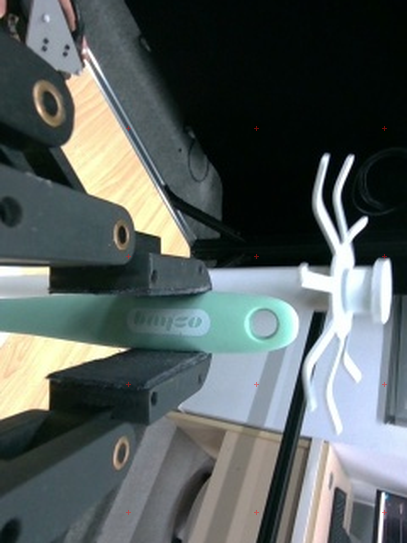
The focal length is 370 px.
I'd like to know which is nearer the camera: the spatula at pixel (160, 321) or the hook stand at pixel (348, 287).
the spatula
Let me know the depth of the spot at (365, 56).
1.20 m
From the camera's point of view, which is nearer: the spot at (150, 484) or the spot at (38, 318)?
the spot at (38, 318)
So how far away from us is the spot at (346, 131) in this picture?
1.41 m
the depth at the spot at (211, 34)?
1.34 m
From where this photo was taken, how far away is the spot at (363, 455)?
1.24 m
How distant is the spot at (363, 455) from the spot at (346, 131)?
1.18 m
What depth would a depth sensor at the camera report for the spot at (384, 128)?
1.35 m
